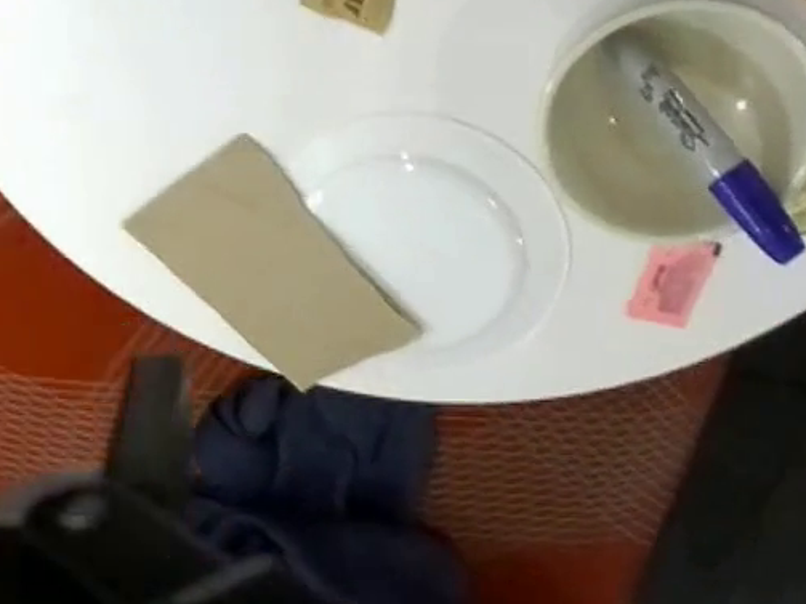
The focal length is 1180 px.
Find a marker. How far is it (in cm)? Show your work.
Pixel: (725, 170)
Endpoints: (605, 40), (800, 252)
Apparent span = sqrt((800 - 605)^2 + (252 - 40)^2) = 288 px
Actual span: about 13.8 cm
Distance from the camera = focal length * actual span / apparent span = 1180 * 13.8 / 288 = 56.5 cm
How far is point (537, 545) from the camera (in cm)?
119.9
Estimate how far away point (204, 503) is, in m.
1.112
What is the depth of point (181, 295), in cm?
73.6
